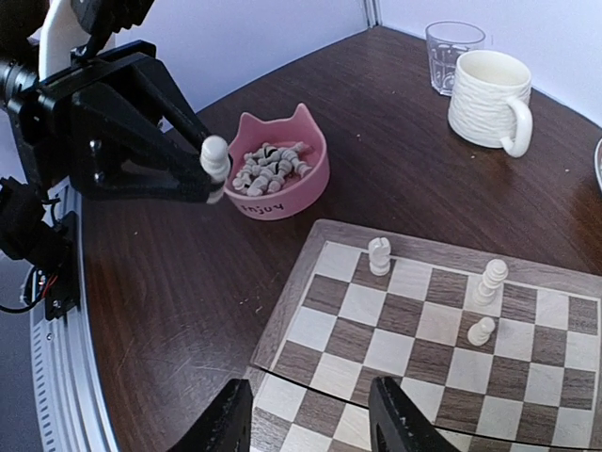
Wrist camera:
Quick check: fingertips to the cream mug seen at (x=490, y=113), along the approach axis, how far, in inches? 10.0 inches
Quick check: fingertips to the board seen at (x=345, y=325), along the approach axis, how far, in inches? 4.7 inches
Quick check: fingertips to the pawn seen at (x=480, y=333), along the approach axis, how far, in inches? 3.1 inches
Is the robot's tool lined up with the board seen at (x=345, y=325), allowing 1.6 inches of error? no
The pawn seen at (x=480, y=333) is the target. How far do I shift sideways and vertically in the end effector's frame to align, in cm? right 11.6 centimetres, down 5.6 centimetres
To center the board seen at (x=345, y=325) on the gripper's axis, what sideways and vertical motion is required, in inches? right 1.1 inches, down 3.0 inches
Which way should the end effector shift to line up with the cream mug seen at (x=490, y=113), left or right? right
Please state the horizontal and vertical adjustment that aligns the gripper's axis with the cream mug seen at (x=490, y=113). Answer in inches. right 7.8 inches, up 3.1 inches
